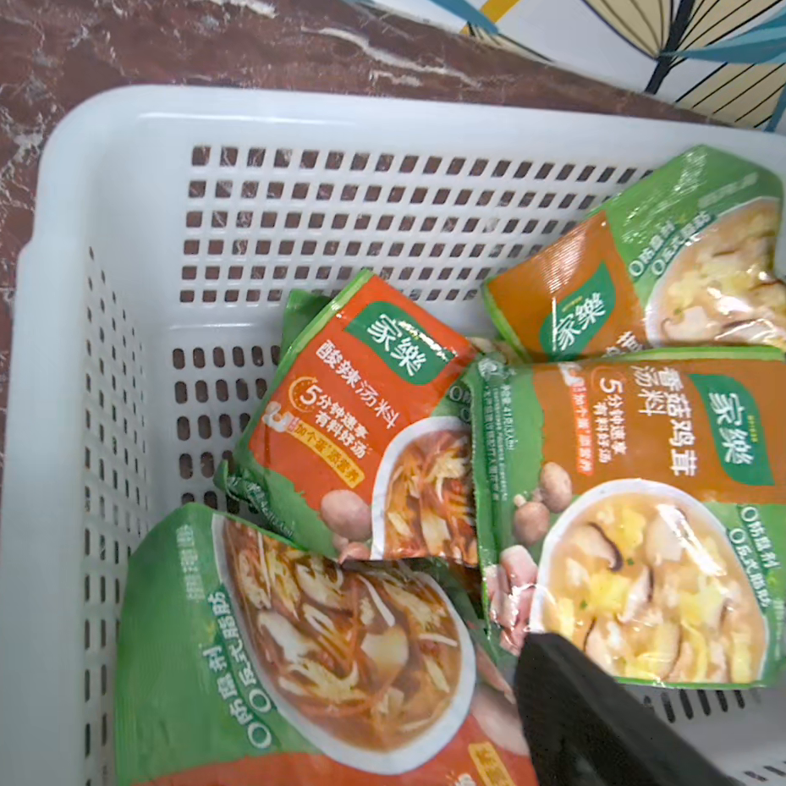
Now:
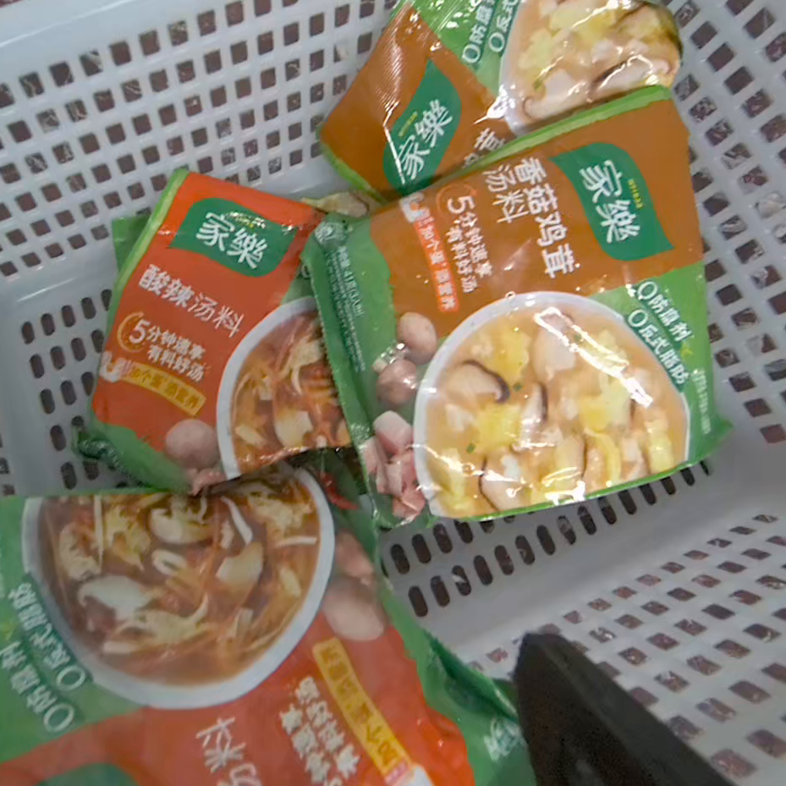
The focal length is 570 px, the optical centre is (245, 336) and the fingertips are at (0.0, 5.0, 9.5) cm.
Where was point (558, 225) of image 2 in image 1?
[688, 433]
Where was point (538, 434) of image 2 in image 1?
[641, 611]
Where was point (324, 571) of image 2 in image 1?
[469, 676]
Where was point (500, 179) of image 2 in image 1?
[646, 377]
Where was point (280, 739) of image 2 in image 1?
out of view
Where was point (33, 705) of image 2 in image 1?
[236, 714]
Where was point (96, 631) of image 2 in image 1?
[271, 663]
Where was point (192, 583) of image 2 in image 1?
[341, 647]
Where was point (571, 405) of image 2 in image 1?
[672, 595]
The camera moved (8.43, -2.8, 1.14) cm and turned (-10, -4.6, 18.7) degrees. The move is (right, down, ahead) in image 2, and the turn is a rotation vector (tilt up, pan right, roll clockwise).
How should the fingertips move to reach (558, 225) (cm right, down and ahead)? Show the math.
In image 1: (688, 433)
Lens distortion: small
Corrected for the turn = (688, 433) rotated by (10, 4.6, -18.7) degrees = (762, 172)
Shift in x = 762 - 558 = 204 px
Pixels from centre = 762 - 245 = 517 px
Depth = (focal length × move right - pixels from centre × move ahead) / shift = (570 × 8.43 - 517 × 1.14) / 204 = (4805.1 - 589.38) / 204 = 4215.72 / 204 = 20.7 cm
Right of the camera ≈ 11.4 cm
Down from the camera ≈ -3.8 cm
From the fingertips = (right, down, depth) - fingertips = (11.4, -3.8, 20.7) - (0.0, 5.0, 9.5) = (11.4, -8.8, 11.2) cm
Between the fingers? no
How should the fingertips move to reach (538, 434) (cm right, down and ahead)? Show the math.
In image 1: (641, 611)
Lens distortion: small
Corrected for the turn = (641, 611) rotated by (10, 4.6, -18.7) degrees = (745, 365)
Shift in x = 745 - 538 = 207 px
Pixels from centre = 745 - 245 = 500 px
Depth = (focal length × move right - pixels from centre × move ahead) / shift = (570 × 8.43 - 500 × 1.14) / 207 = (4805.1 - 570) / 207 = 4235.1 / 207 = 20.5 cm
Right of the camera ≈ 10.5 cm
Down from the camera ≈ 3.3 cm
From the fingertips = (right, down, depth) - fingertips = (10.5, 3.3, 20.5) - (0.0, 5.0, 9.5) = (10.5, -1.7, 11.0) cm
Between the fingers? no
